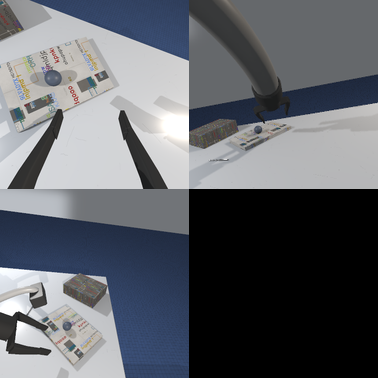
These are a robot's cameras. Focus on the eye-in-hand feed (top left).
hey which is further back, the ball at (53,78) or the surface at (38,45)
I think the surface at (38,45).
Is the distance from the camera to the surface at (132,11) greater than the distance to the book at (45,98)?
Yes
The book at (45,98) is how far from the ball at (53,78)?
Just about 1.7 in.
